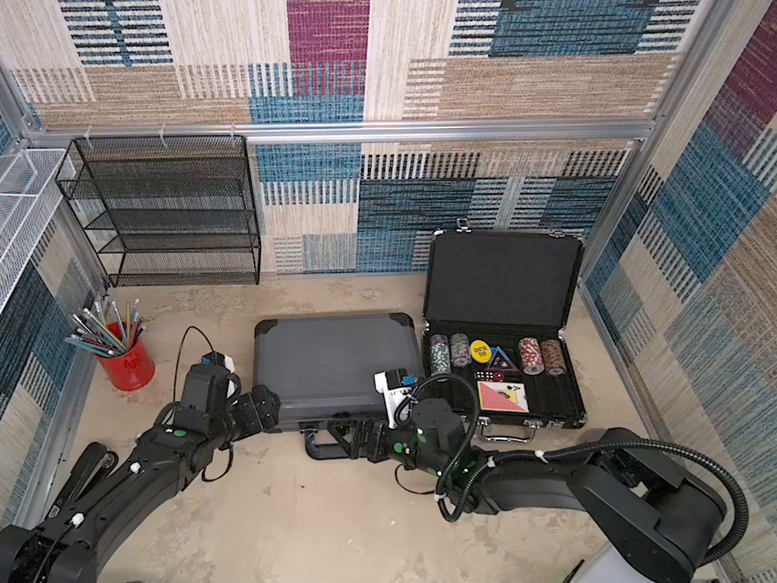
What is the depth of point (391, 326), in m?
1.01
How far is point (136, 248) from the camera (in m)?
1.17
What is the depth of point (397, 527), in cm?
85.6
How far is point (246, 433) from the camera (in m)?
0.79
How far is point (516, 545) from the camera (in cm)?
83.5
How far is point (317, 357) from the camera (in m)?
0.94
